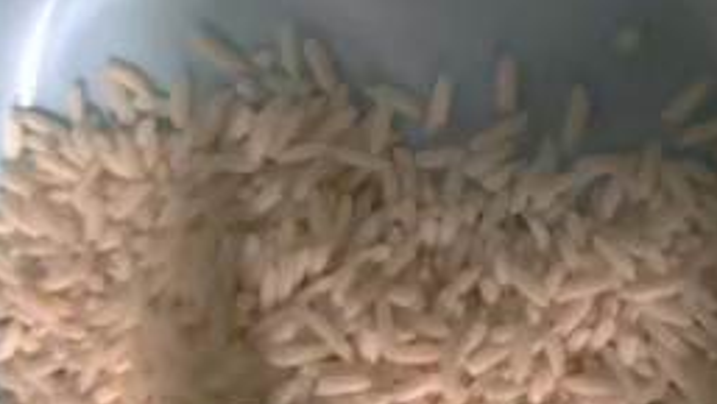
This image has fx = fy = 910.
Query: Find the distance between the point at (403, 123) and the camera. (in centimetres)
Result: 9.9 cm
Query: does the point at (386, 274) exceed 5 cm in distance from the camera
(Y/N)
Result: Y
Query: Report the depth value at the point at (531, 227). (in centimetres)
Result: 9.5 cm
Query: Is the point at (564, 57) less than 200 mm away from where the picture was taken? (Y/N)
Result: Y
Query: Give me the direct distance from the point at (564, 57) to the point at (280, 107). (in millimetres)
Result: 31 mm
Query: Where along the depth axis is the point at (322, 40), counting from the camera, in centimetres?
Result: 10.1 cm
